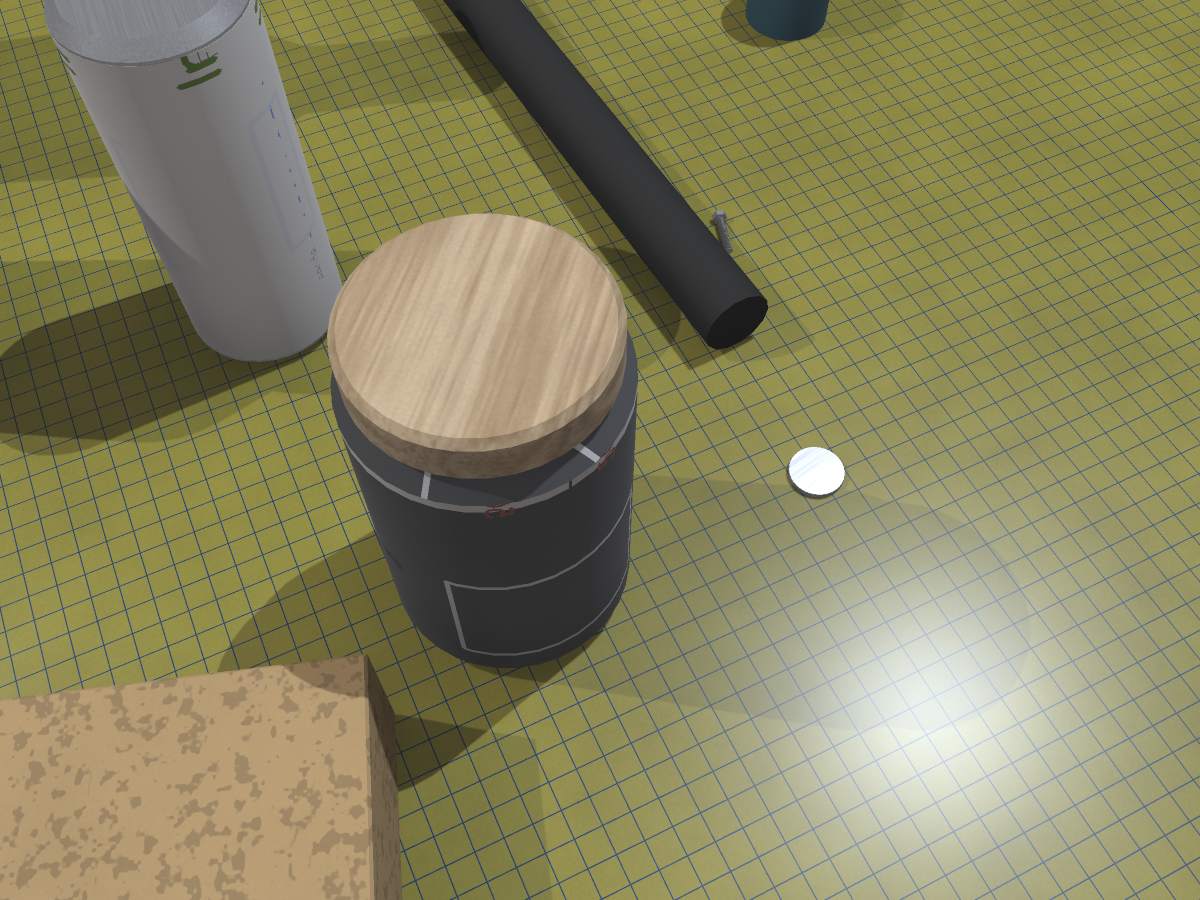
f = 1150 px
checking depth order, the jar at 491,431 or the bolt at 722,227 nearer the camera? the jar
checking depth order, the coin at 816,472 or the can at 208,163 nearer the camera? the can
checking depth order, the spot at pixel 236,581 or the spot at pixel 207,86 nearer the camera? the spot at pixel 207,86
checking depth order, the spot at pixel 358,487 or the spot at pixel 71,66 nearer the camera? the spot at pixel 71,66
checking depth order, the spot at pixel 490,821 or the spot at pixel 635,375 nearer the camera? the spot at pixel 635,375
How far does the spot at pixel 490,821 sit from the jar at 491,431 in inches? approximately 5.2 inches
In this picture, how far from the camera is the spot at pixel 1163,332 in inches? approximately 15.9 inches
